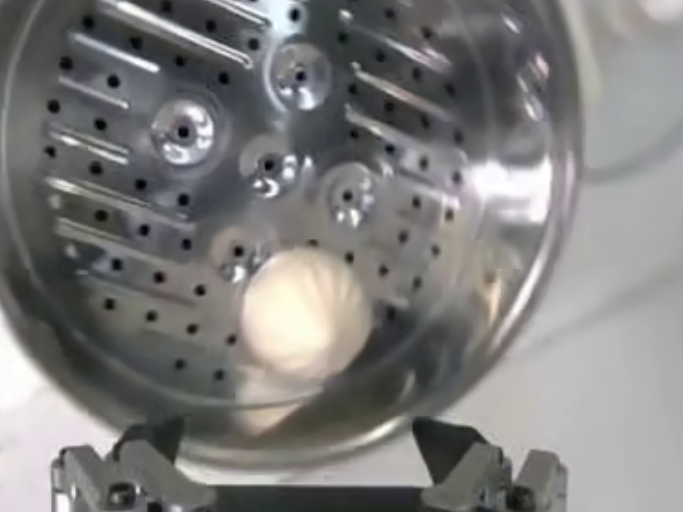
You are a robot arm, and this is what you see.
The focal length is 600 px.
The point at [415, 146] is how far from the camera, in cm?
37.1
The point at [650, 314] is how far from the camera, in cm?
63.6
The point at [120, 124] is how far from the camera, in cm?
31.1
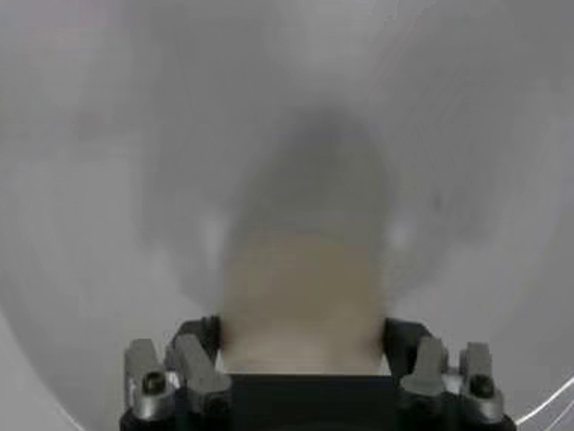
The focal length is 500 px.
The point at [565, 409] is how far from the camera, in cm?
26.1
The point at [79, 257] is how far from the camera, in cm?
21.8
The point at [369, 0] is how far from the camera, in cm?
23.1
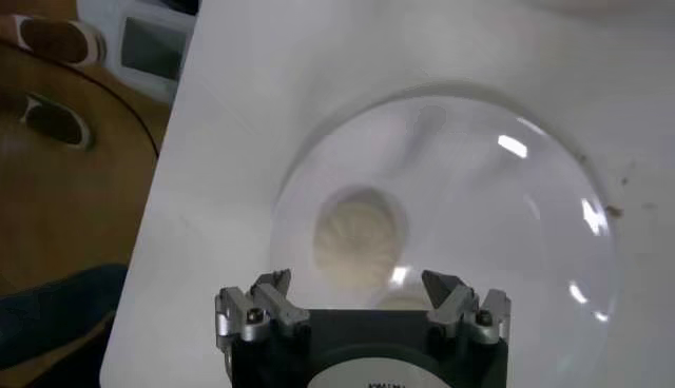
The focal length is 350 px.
The point at [190, 304] is how far from the camera, in cm?
35.5
The point at [475, 228] is how far from the camera, in cm?
32.9
The point at [387, 236] is how far from the camera, in cm?
33.5
